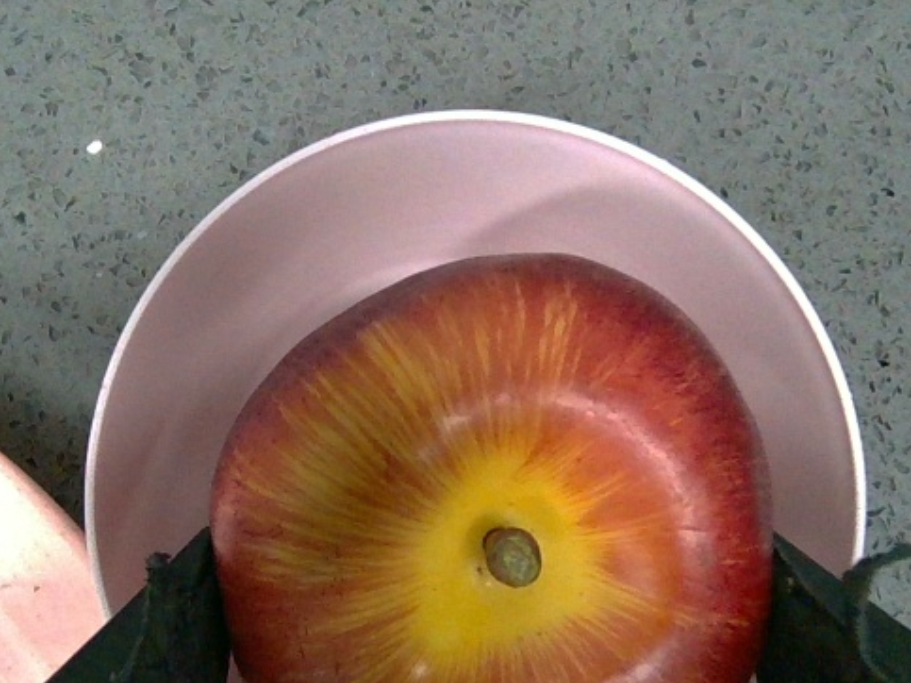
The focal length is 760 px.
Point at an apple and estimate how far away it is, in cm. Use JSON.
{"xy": [493, 510], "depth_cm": 8.4}
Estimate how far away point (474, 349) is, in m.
0.085
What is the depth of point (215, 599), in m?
0.086
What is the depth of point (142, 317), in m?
0.111
